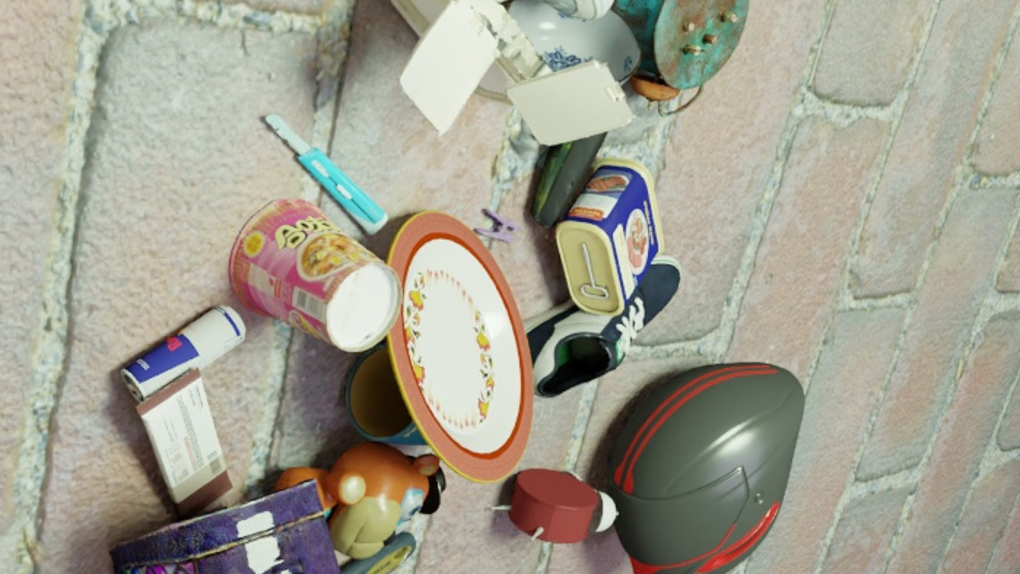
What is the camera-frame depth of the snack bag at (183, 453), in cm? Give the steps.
Opposite edges: (164, 385), (210, 505)
Physical span across the line of sight: about 9.9 cm
Span in pixels = sqrt((210 - 164)^2 + (505 - 385)^2) = 129 px
Focal length: about 1340 px
Depth = focal length * physical span / span in pixels = 1340 * 9.9 / 129 = 102.8 cm
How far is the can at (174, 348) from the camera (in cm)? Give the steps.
Opposite edges: (128, 390), (240, 316)
Physical span across the line of sight: about 10.0 cm
Span in pixels = sqrt((240 - 128)^2 + (390 - 316)^2) = 134 px
Depth = focal length * physical span / span in pixels = 1340 * 10.0 / 134 = 100.0 cm
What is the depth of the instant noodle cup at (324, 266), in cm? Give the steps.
Opposite edges: (236, 236), (398, 309)
Physical span across the line of sight: about 13.4 cm
Span in pixels = sqrt((398 - 236)^2 + (309 - 236)^2) = 178 px
Depth = focal length * physical span / span in pixels = 1340 * 13.4 / 178 = 100.9 cm
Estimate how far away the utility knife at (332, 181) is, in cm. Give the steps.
Opposite edges: (267, 114), (381, 228)
Physical span across the line of sight: about 12.4 cm
Span in pixels = sqrt((381 - 267)^2 + (228 - 114)^2) = 161 px
Depth = focal length * physical span / span in pixels = 1340 * 12.4 / 161 = 103.2 cm
